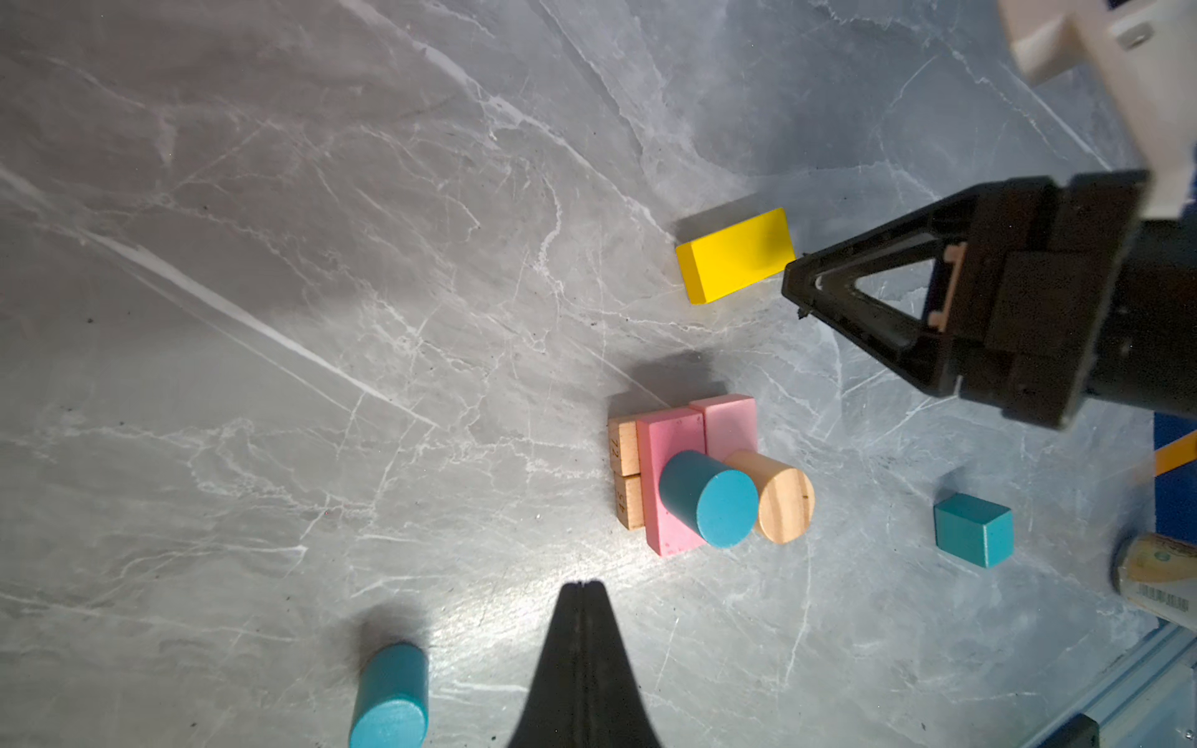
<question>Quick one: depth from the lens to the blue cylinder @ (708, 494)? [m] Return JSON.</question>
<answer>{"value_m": 0.164}</answer>
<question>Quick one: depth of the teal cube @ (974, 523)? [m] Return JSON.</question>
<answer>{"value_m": 0.276}</answer>
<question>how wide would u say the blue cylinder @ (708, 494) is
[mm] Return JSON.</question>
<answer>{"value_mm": 28}</answer>
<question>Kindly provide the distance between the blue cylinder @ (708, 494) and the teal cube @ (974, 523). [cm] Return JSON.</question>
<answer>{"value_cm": 24.2}</answer>
